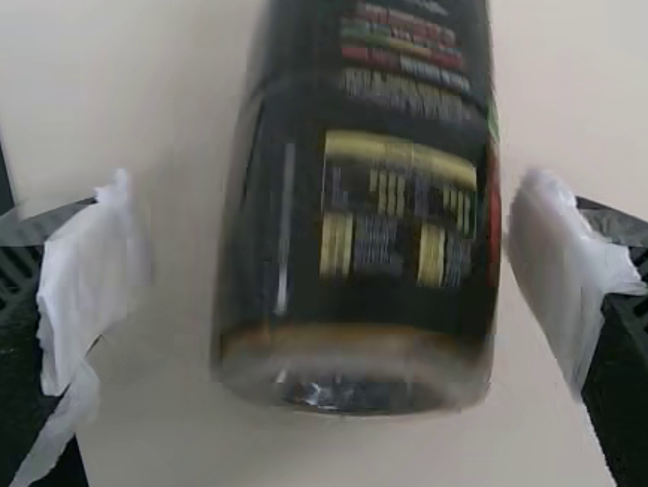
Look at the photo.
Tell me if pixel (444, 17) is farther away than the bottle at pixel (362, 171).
Yes.
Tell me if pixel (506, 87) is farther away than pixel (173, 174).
Yes.
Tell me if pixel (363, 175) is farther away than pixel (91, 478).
No.
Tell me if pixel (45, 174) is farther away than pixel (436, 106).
Yes.
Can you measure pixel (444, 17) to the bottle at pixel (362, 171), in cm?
5.0 cm.
